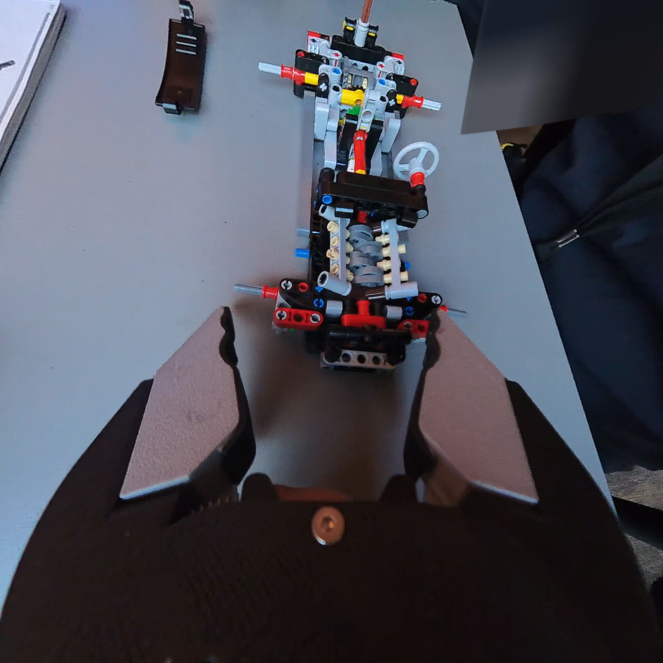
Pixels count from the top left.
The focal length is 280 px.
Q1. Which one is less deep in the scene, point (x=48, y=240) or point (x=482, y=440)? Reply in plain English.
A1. Pretty sure it's point (x=482, y=440).

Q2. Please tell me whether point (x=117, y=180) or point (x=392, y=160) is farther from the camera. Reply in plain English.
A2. My answer is point (x=392, y=160).

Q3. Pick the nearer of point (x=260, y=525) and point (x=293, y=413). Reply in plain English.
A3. The closer one is point (x=260, y=525).

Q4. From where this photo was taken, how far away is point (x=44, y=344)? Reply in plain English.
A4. Maybe 13.2 cm.

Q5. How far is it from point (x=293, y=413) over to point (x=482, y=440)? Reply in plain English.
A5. Close to 9.6 cm.

